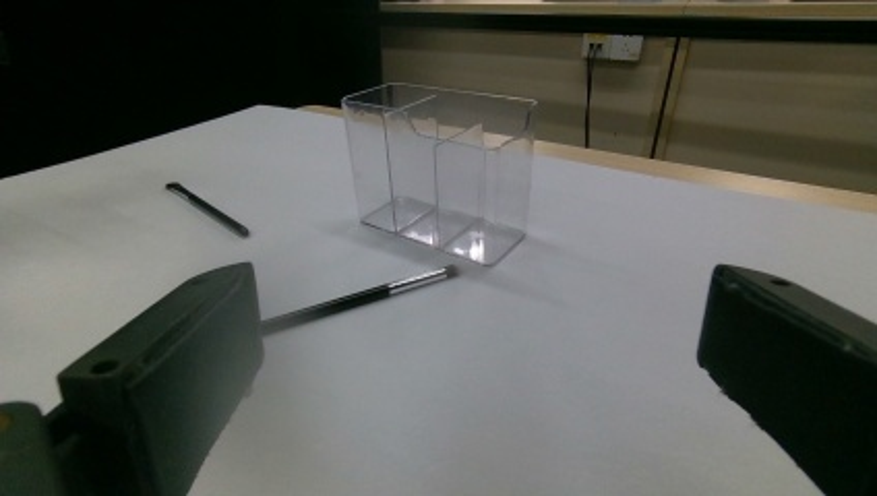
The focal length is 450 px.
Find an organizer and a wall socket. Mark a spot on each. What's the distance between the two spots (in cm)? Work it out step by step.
Organizer: pixel (439, 141), depth ≈ 28.0 cm
Wall socket: pixel (619, 46), depth ≈ 132.0 cm
Difference in the image plane ≈ 75.1 cm
Depth difference = 132.0 - 28.0 = 104.0 cm
Total distance = √(difference in the image plane² + depth difference²) = √(75.1² + 104.0²) = 128.3 cm
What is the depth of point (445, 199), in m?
0.30
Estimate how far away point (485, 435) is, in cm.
19.8
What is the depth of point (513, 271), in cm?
30.2
